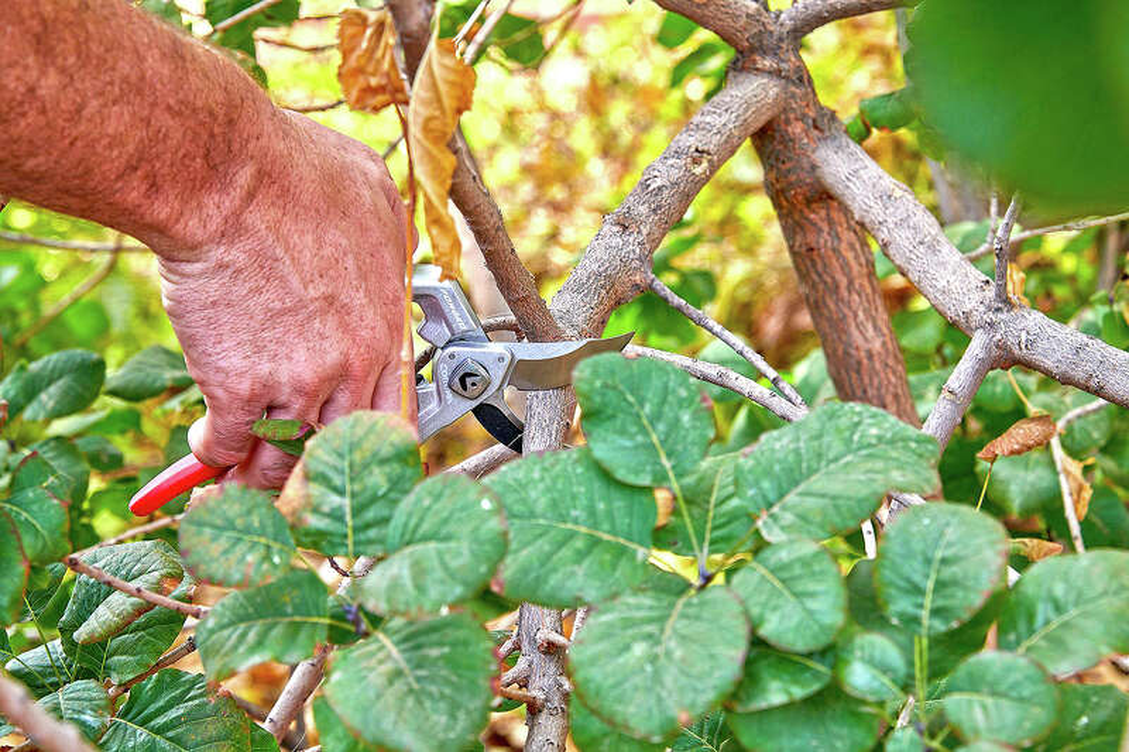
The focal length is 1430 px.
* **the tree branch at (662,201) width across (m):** 0.025
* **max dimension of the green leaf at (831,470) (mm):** 58
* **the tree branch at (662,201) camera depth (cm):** 65.2
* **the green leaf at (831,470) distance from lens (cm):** 41.6
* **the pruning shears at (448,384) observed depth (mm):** 607
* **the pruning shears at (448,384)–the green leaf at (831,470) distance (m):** 0.230
